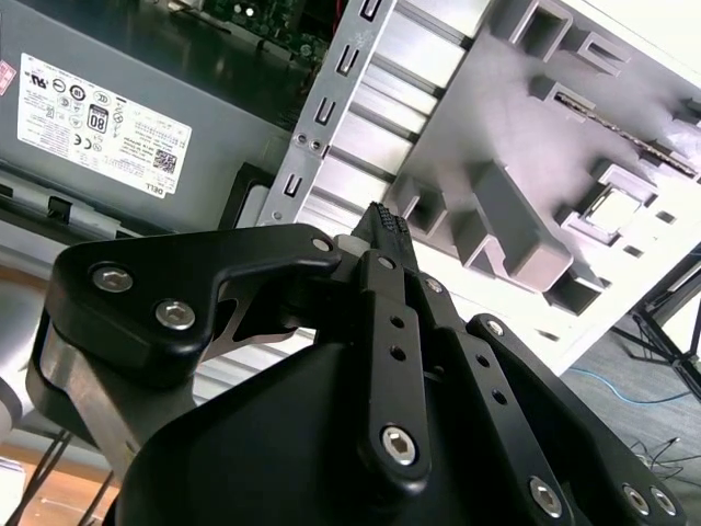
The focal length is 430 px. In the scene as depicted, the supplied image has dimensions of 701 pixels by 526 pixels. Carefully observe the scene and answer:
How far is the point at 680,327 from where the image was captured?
1.347 meters

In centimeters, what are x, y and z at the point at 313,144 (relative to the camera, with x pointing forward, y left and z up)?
(19.1, 1.6, 5.1)

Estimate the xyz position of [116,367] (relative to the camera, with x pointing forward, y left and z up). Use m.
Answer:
(0.072, 0.039, -0.018)

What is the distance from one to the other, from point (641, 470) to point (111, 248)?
0.112m

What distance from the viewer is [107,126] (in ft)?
0.671

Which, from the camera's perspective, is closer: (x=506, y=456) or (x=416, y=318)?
(x=506, y=456)

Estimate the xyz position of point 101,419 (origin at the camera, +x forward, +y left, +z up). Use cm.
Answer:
(7.2, 4.2, -2.7)

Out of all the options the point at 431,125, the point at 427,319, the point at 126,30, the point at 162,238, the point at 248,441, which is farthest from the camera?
the point at 431,125

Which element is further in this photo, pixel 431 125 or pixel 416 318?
pixel 431 125

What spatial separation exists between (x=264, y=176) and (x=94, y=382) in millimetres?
149

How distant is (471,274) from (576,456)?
0.349m

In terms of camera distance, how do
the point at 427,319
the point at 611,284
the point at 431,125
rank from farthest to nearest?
the point at 611,284, the point at 431,125, the point at 427,319

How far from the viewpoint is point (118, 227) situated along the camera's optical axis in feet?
0.728

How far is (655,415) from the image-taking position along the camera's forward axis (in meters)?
1.784

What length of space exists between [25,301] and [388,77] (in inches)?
16.46

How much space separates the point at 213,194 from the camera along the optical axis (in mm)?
220

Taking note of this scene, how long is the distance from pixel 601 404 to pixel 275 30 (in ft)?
6.432

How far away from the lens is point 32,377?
0.086m

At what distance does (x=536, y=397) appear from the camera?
101mm

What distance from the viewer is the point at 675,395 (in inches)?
67.60

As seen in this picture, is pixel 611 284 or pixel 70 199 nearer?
pixel 70 199

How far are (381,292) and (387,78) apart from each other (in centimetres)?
27.5

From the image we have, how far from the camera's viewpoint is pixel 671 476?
2011 mm
